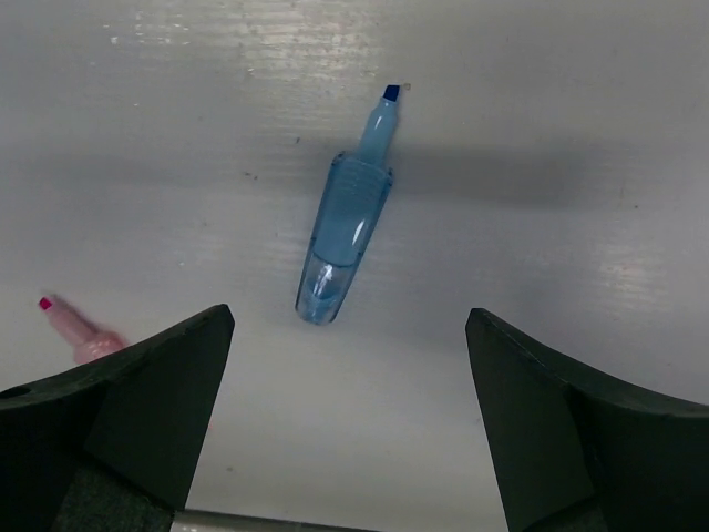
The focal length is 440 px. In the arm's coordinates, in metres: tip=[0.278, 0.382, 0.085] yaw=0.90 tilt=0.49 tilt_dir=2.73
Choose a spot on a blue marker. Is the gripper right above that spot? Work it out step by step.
Blue marker: pixel (358, 185)
Where the gripper would land: (369, 253)
Error right in the image ≈ -0.003 m
Error up in the image ≈ 0.035 m
Image right, in the arm's axes = (cos(yaw), sin(yaw)) = (cos(0.90), sin(0.90)) = (0.622, 0.783)
Image up, in the arm's axes = (-sin(yaw), cos(yaw)) = (-0.783, 0.622)
Move = error right × image right + error up × image up = -0.003 × (0.622, 0.783) + 0.035 × (-0.783, 0.622) = (-0.029, 0.019) m
New position = tip + move = (0.278, 0.382) + (-0.029, 0.019) = (0.249, 0.401) m
Distance to move = √((-0.029)² + 0.019²) = 0.035 m
Lined up (within 0.02 m)? 0.035 ≥ 0.02, so no
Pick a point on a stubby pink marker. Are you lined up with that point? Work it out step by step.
Stubby pink marker: pixel (92, 343)
Where the gripper would land: (369, 253)
Error right in the image ≈ -0.149 m
Error up in the image ≈ -0.055 m
Image right, in the arm's axes = (cos(yaw), sin(yaw)) = (cos(0.90), sin(0.90)) = (0.622, 0.783)
Image up, in the arm's axes = (-sin(yaw), cos(yaw)) = (-0.783, 0.622)
Move = error right × image right + error up × image up = -0.149 × (0.622, 0.783) + (-0.055) × (-0.783, 0.622) = (-0.050, -0.151) m
New position = tip + move = (0.278, 0.382) + (-0.050, -0.151) = (0.228, 0.231) m
Distance to move = √((-0.050)² + (-0.151)²) = 0.159 m
Lined up (within 0.02 m)? 0.159 ≥ 0.02, so no
